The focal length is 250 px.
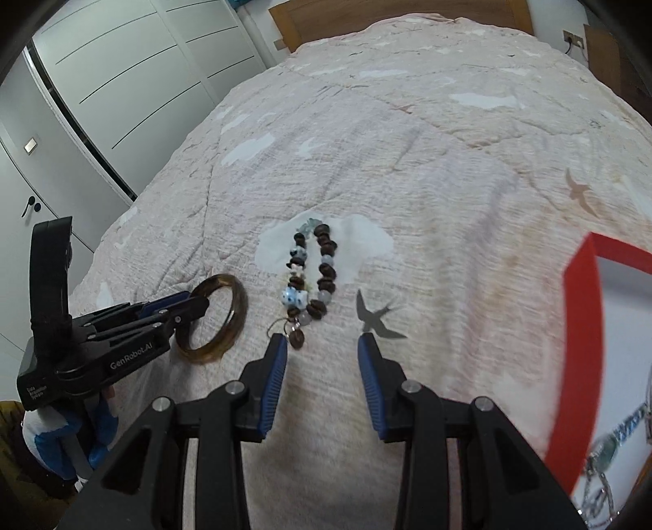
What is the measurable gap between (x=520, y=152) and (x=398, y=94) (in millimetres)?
232

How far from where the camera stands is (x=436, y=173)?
0.175 metres

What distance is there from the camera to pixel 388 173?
194 mm

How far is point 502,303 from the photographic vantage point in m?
0.107

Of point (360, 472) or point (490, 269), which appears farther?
point (490, 269)

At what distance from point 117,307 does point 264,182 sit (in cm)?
19.9

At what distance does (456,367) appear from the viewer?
0.101 m

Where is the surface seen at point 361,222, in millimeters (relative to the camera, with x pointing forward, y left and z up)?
(171, -27, 37)

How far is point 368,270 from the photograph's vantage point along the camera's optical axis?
0.487 feet

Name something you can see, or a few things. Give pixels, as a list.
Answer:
- beaded bracelet (312, 273)
- red-rimmed box (579, 326)

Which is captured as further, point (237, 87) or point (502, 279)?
point (237, 87)

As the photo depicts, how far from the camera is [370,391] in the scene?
86 millimetres

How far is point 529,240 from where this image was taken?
4.60 inches

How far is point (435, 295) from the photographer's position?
124 millimetres

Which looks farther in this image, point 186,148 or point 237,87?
point 237,87

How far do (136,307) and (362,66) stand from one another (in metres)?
0.710

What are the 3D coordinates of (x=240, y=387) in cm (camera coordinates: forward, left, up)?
(7.3, 2.7, -3.6)

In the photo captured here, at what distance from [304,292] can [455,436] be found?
120 millimetres
